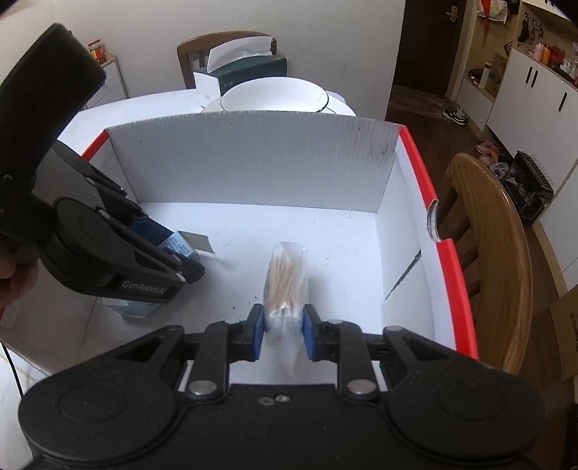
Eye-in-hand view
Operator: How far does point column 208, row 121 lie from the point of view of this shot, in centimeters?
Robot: around 20.4 centimeters
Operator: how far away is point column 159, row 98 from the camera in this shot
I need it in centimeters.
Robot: around 47.8 centimeters
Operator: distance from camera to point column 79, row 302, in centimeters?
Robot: around 19.0 centimeters
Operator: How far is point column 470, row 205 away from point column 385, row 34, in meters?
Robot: around 0.930 meters
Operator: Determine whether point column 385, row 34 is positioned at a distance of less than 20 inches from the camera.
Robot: no
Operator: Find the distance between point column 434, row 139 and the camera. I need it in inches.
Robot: around 67.9 inches
